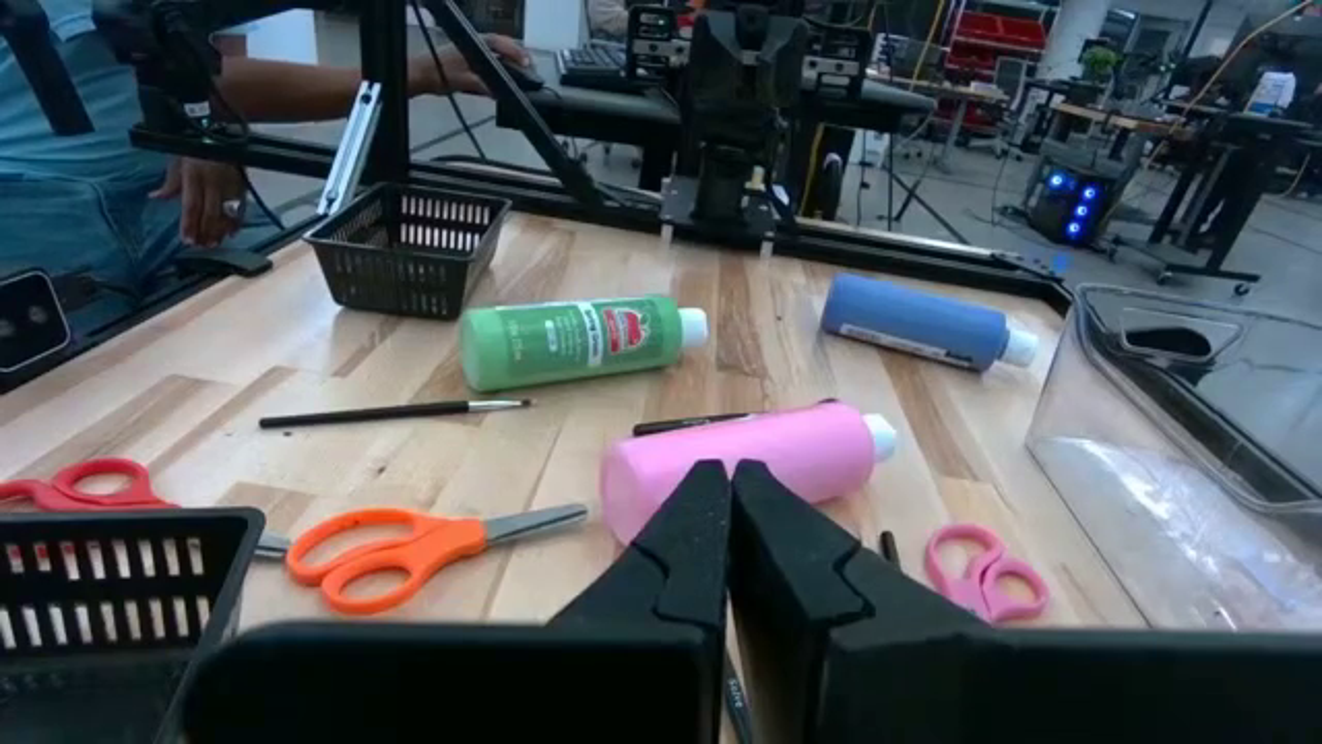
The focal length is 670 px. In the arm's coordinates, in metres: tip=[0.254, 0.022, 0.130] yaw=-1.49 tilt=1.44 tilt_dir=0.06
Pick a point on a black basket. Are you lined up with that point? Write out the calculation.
Black basket: pixel (120, 581)
Going straight down, the gripper lands: below the picture
Error right in the picture ~ -0.174 m
Error up in the picture ~ 0.073 m
Picture right, in the arm's axes = (cos(yaw), sin(yaw)) = (cos(-1.49), sin(-1.49)) = (0.081, -0.997)
Picture up, in the arm's axes = (-sin(yaw), cos(yaw)) = (0.997, 0.081)
Move = error right * picture right + error up * picture up = -0.174 * (0.081, -0.997) + 0.073 * (0.997, 0.081) = (0.059, 0.179) m
Target = tip + move = (0.254, 0.022) + (0.059, 0.179) = (0.313, 0.201) m
Distance to move = sqrt(0.059**2 + 0.179**2) = 0.188 m
Lined up (within 0.02 m)? 0.188 >= 0.02, so no
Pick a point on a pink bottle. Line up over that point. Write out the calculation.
Pink bottle: pixel (819, 443)
Going straight down, the gripper lands: below the picture
Error right in the picture ~ 0.084 m
Error up in the picture ~ 0.190 m
Picture right, in the arm's axes = (cos(yaw), sin(yaw)) = (cos(-1.49), sin(-1.49)) = (0.081, -0.997)
Picture up, in the arm's axes = (-sin(yaw), cos(yaw)) = (0.997, 0.081)
Move = error right * picture right + error up * picture up = 0.084 * (0.081, -0.997) + 0.190 * (0.997, 0.081) = (0.196, -0.068) m
Target = tip + move = (0.254, 0.022) + (0.196, -0.068) = (0.450, -0.046) m
Distance to move = sqrt(0.196**2 + (-0.068)**2) = 0.207 m
Lined up to begin with (within 0.02 m)? 0.207 >= 0.02, so no
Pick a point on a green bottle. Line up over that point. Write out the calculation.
Green bottle: pixel (552, 342)
Going straight down, the gripper lands: below the picture
Error right in the picture ~ -0.060 m
Error up in the picture ~ 0.271 m
Picture right, in the arm's axes = (cos(yaw), sin(yaw)) = (cos(-1.49), sin(-1.49)) = (0.081, -0.997)
Picture up, in the arm's axes = (-sin(yaw), cos(yaw)) = (0.997, 0.081)
Move = error right * picture right + error up * picture up = -0.060 * (0.081, -0.997) + 0.271 * (0.997, 0.081) = (0.265, 0.082) m
Target = tip + move = (0.254, 0.022) + (0.265, 0.082) = (0.519, 0.104) m
Distance to move = sqrt(0.265**2 + 0.082**2) = 0.277 m
Lined up to begin with (within 0.02 m)? 0.277 >= 0.02, so no
